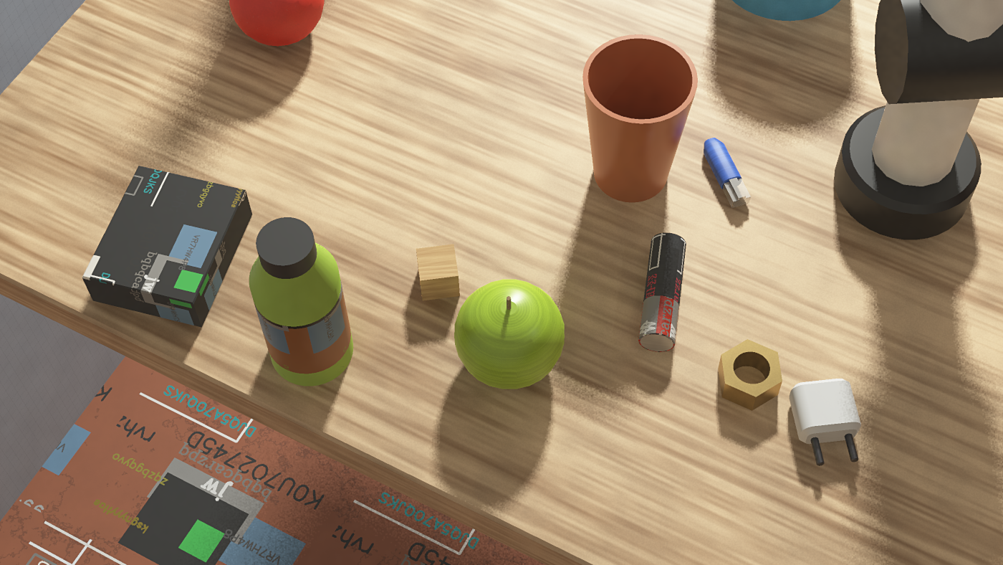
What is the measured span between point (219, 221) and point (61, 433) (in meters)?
1.000

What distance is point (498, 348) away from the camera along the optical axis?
0.805 meters

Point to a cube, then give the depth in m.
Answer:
(438, 272), 0.864 m

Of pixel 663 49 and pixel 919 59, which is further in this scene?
pixel 663 49

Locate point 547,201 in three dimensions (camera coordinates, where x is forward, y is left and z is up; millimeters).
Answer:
(916, -29, 50)

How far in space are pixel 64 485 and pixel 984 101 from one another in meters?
1.210

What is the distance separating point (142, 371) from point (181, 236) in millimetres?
1010

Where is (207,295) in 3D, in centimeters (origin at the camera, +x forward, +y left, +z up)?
(86.8, 17.2, -0.8)

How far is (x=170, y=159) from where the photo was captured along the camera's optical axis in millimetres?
938

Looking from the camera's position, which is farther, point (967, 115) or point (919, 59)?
point (967, 115)

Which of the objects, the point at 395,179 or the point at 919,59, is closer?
the point at 919,59

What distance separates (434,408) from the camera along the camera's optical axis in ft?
2.762

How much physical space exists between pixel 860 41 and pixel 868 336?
226mm

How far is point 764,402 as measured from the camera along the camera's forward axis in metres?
0.839

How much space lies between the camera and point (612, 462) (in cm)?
82.3

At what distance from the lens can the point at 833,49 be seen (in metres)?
0.978

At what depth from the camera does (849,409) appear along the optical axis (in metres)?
0.817

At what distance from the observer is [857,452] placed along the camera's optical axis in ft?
2.701

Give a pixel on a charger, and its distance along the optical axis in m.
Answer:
(825,414), 0.815 m
